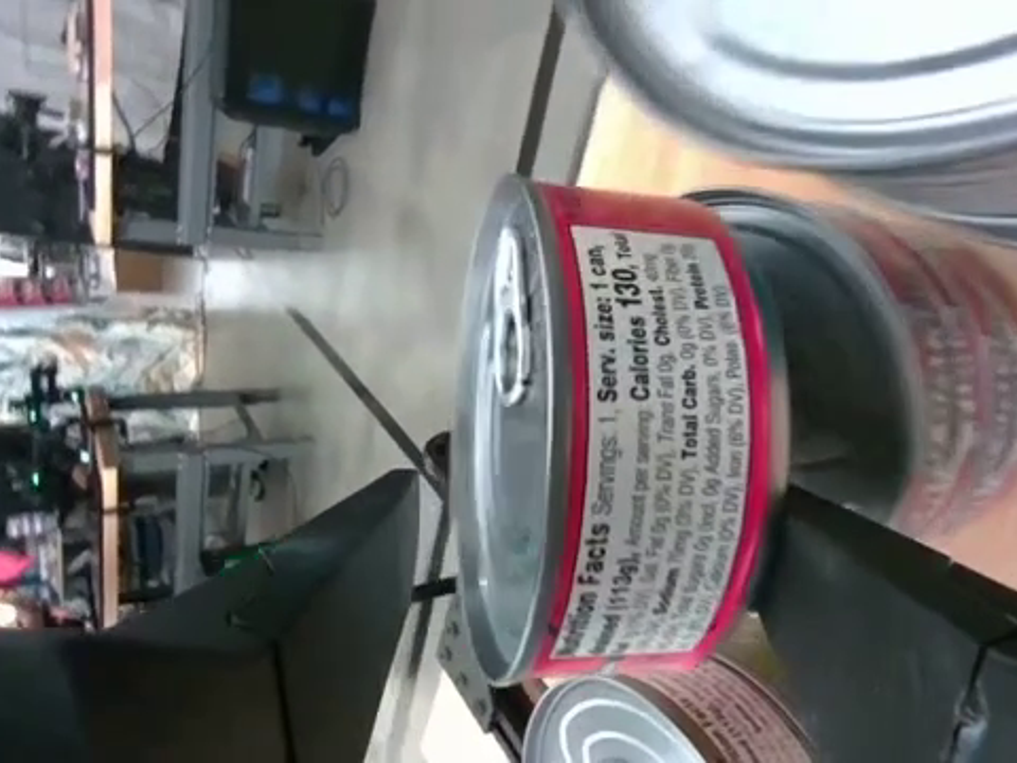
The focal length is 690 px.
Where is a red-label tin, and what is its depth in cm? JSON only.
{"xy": [630, 433], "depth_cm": 8.8}
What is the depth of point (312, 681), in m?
0.066
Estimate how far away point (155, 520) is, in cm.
305.5
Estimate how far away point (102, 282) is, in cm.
400.7
